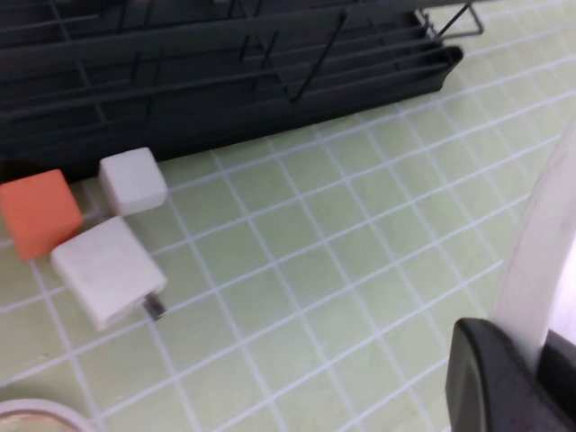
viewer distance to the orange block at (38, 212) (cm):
31.3
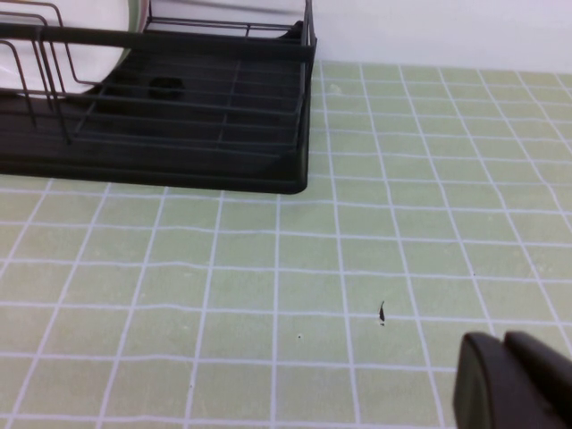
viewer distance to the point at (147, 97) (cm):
51.5
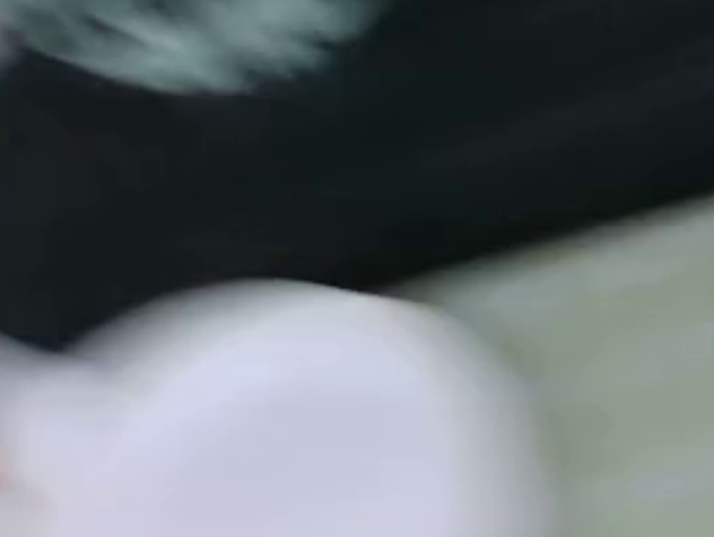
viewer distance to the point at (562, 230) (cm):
47.1
